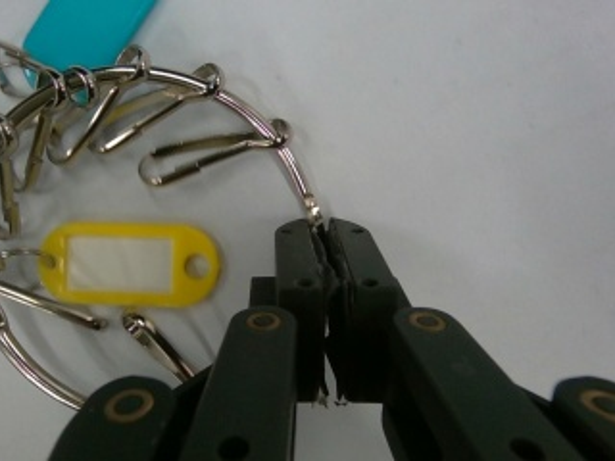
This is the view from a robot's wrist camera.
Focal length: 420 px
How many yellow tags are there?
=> There is one yellow tag.
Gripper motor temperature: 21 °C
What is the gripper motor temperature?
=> 21 °C
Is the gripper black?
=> Yes, it is.
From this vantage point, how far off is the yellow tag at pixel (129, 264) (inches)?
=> Judging by eye, the yellow tag at pixel (129, 264) is 4.3 inches from the camera.
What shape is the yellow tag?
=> rounded rectangle
